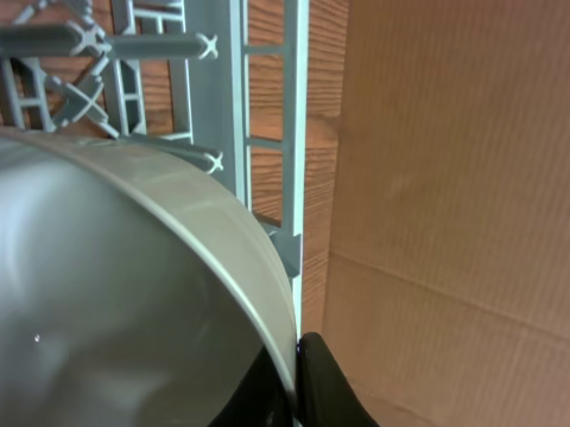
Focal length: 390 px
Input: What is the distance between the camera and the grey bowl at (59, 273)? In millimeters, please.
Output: 131 millimetres
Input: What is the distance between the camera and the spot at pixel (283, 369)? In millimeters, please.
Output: 69 millimetres
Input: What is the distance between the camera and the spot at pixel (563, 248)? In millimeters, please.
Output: 343 millimetres
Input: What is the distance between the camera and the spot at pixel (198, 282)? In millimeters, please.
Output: 130 millimetres
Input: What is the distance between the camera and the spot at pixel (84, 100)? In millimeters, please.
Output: 191 millimetres
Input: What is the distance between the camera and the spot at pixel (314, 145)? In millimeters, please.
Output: 402 millimetres
